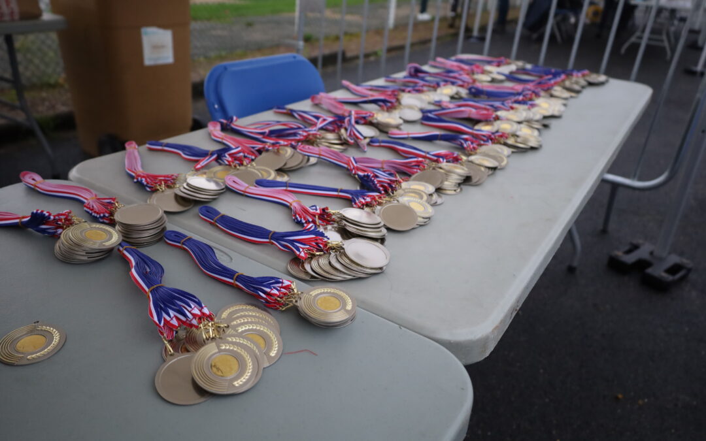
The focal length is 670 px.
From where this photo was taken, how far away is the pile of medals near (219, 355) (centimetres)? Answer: 67.8cm
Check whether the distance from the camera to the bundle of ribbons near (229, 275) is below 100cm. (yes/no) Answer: yes
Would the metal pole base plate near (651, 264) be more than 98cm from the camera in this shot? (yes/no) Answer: yes
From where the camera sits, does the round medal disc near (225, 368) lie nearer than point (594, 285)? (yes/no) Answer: yes
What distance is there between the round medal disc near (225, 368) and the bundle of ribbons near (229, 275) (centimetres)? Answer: 15.3cm
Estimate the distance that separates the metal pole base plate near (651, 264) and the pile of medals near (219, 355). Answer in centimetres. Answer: 187.3cm
